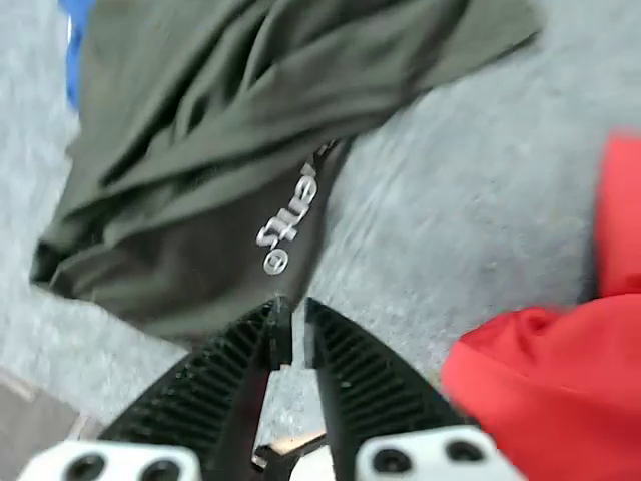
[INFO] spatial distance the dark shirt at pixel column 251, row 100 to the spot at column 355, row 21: 7 cm.
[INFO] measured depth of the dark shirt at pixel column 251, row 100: 20 cm.
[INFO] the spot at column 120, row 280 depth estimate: 20 cm.
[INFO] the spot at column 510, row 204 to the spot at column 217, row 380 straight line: 21 cm.
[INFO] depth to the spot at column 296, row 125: 22 cm.
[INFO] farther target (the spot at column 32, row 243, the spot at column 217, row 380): The spot at column 32, row 243.
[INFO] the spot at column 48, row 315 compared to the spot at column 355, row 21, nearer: The spot at column 355, row 21.
